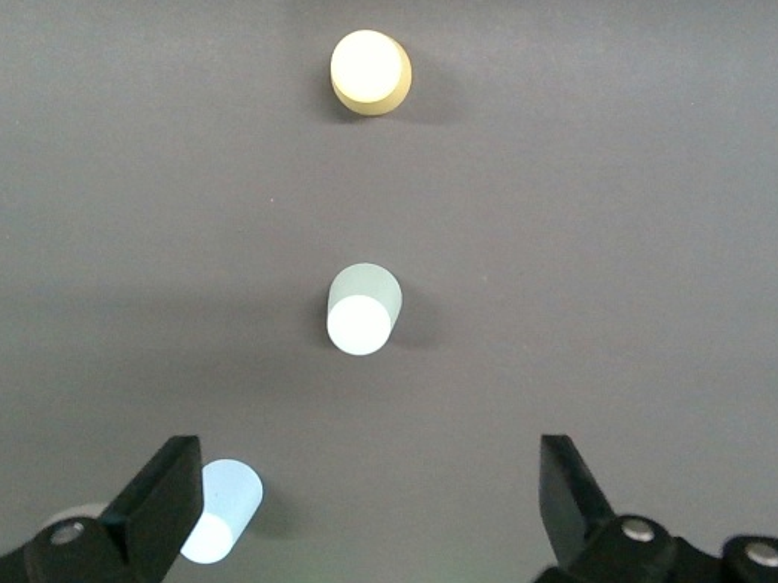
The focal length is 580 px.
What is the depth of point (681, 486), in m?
0.636
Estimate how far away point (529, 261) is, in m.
0.584
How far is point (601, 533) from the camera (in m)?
0.109
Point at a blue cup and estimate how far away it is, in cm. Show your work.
Position in the image: (224, 513)
Opposite edges: (211, 564), (238, 462)
Size in the image = sqrt((238 - 211)^2 + (564 - 462)^2) = 106 px
Actual size ≈ 10.3 cm
Distance from the camera = focal length * actual size / size in the image = 580 * 10.3 / 106 = 56.4 cm
